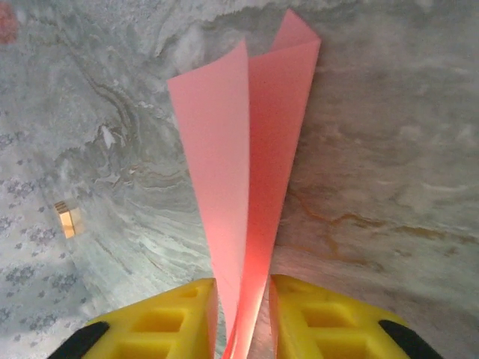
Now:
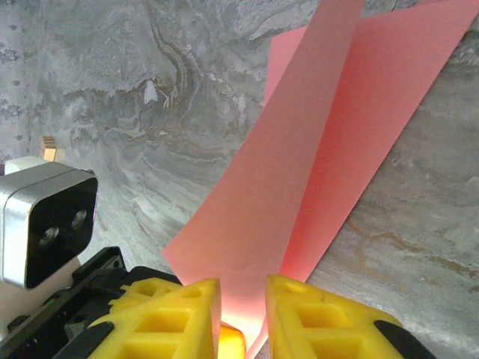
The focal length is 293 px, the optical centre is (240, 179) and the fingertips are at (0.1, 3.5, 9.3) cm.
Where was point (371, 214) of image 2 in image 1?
[324, 198]
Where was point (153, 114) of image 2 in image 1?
[118, 156]
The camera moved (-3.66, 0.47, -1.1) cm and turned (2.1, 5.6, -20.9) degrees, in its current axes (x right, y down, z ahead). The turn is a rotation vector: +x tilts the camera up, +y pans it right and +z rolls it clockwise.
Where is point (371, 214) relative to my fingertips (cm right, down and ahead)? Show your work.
In image 1: (324, 198)
Lens distortion: small
With the camera's turn undone = (324, 198) rotated by (-2.1, -5.6, 20.9) degrees = (281, 231)
Disparity in x = 281 - 371 = -90 px
Pixels from centre = 281 - 240 = 41 px
Depth = (focal length * move right - pixels from centre * move ahead) / disparity = (293 * (-3.66) - 41 * (-1.1)) / (-90) = (-1072.38 - (-45.1)) / (-90) = -1027.28 / (-90) = 11.4 cm
Right of the camera = (x - centre x) * depth / focal length = (371 - 240) * 11.4 / 293 = 5.1 cm
Down from the camera = (y - centre y) * depth / focal length = (214 - 179) * 11.4 / 293 = 1.4 cm
From the fingertips = (right, down, depth) - fingertips = (5.1, 1.4, 11.4) - (0.1, 3.5, 9.3) = (5.0, -2.1, 2.1) cm
Would closing now pinch that exact spot? no
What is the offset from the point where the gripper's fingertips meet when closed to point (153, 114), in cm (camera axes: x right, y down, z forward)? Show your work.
In image 1: (118, 156)
Lens distortion: small
With the camera's turn undone = (118, 156) rotated by (-2.1, -5.6, 20.9) degrees = (99, 117)
Disparity in x = 99 - 153 = -54 px
Pixels from centre = 99 - 240 = -141 px
Depth = (focal length * move right - pixels from centre * move ahead) / disparity = (293 * (-3.66) - (-141) * (-1.1)) / (-54) = (-1072.38 - 155.1) / (-54) = -1227.48 / (-54) = 22.7 cm
Right of the camera = (x - centre x) * depth / focal length = (153 - 240) * 22.7 / 293 = -6.7 cm
Down from the camera = (y - centre y) * depth / focal length = (114 - 179) * 22.7 / 293 = -5.0 cm
From the fingertips = (right, down, depth) - fingertips = (-6.7, -5.0, 22.7) - (0.1, 3.5, 9.3) = (-6.8, -8.5, 13.4) cm
Would closing now pinch that exact spot? no
